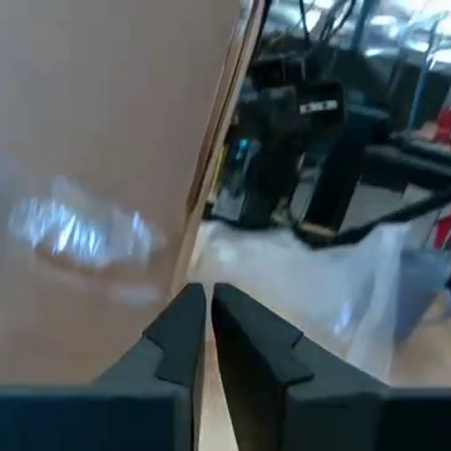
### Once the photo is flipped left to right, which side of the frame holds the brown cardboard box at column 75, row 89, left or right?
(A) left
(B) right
B

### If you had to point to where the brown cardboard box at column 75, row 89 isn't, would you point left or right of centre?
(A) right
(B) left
A

